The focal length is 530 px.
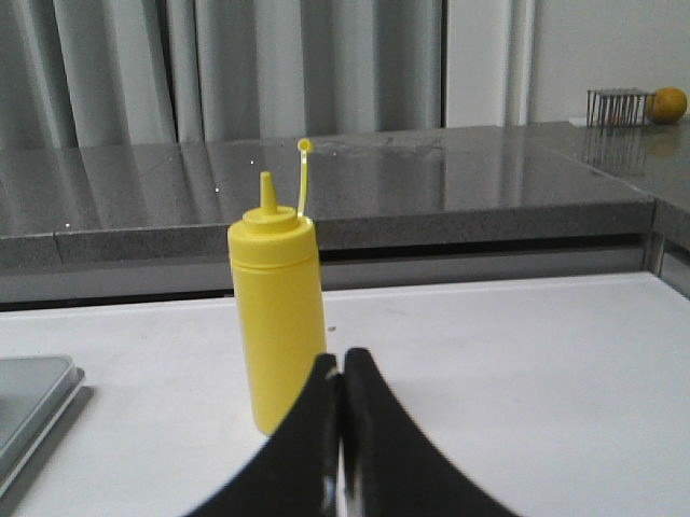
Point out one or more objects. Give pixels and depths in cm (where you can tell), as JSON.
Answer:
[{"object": "orange fruit", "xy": [667, 103], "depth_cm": 102.5}, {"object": "seasoning bottle", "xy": [278, 307], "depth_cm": 36.2}, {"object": "small wire rack", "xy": [618, 106]}]

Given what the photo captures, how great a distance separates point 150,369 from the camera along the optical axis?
0.507 meters

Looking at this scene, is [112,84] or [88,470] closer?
[88,470]

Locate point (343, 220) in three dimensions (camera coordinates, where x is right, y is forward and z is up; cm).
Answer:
(0.2, 60.5, 3.0)

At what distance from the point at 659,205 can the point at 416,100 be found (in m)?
0.697

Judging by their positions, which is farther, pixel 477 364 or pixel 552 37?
pixel 552 37

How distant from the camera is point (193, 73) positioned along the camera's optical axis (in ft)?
3.754

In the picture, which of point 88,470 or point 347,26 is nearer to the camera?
point 88,470

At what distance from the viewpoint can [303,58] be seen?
1144mm

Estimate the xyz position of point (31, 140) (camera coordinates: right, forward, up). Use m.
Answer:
(-0.701, 1.213, 0.239)

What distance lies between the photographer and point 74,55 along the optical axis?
44.16 inches

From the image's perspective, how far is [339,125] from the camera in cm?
125.4

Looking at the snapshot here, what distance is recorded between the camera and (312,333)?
0.382 metres

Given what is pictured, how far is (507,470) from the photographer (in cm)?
36.3

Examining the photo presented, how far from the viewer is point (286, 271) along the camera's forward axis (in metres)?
0.355

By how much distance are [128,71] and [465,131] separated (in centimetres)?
72.7

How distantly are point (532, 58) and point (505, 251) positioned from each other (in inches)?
26.25

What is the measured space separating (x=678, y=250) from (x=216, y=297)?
0.537 meters
